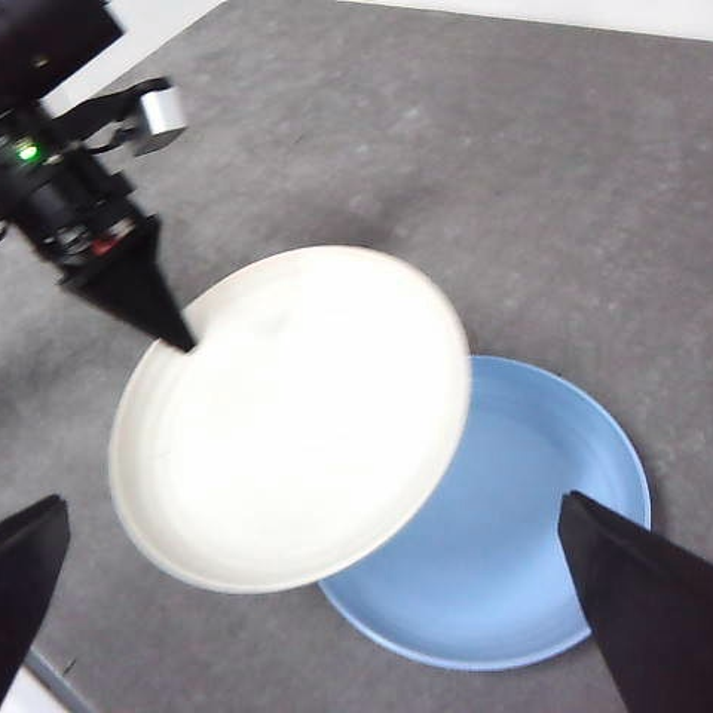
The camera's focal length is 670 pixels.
From the white plate @ (285,418), is the gripper toward the left or right edge of the image?
right
If the robot picked up the blue plate @ (526,565), would it need to carry it left or right to reach the white plate @ (285,418)?
left
With a forward move of 43 centimeters, do the fingertips end up short of where they'd be level with the white plate @ (285,418)?
No.
